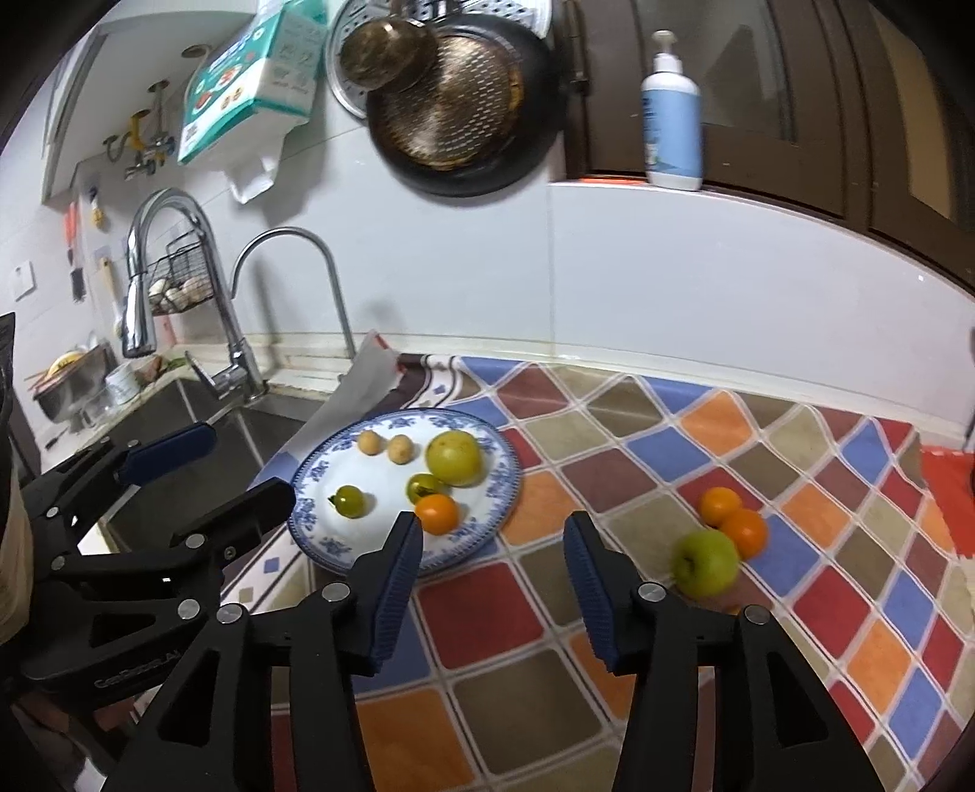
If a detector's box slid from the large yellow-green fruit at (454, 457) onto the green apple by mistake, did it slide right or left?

right

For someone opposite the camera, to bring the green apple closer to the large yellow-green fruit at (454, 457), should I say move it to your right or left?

right

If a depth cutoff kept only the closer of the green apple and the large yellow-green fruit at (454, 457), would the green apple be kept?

yes

